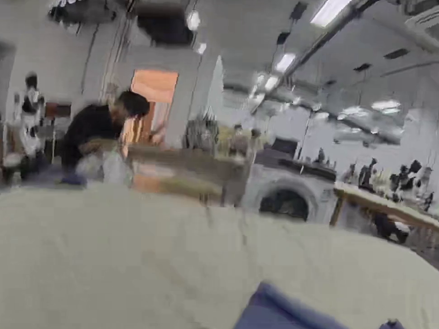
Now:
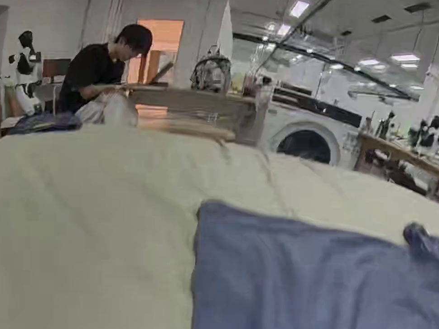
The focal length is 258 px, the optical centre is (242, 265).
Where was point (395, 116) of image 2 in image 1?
[377, 162]
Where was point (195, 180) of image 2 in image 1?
[184, 247]
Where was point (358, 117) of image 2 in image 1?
[336, 173]
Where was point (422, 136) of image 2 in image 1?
[402, 181]
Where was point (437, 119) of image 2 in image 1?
[416, 163]
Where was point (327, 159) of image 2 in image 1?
[305, 215]
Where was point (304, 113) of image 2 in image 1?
[285, 172]
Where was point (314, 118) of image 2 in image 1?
[294, 176]
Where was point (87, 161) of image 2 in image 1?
[96, 225]
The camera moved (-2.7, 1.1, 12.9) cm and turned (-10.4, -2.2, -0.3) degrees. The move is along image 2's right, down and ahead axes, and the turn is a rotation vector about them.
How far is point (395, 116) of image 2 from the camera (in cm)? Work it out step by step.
In image 1: (377, 162)
Lens distortion: too large to triangulate
Depth by eye ≈ 520.0 cm
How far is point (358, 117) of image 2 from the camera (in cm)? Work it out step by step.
In image 1: (336, 173)
Lens distortion: too large to triangulate
Depth by eye ≈ 131.7 cm
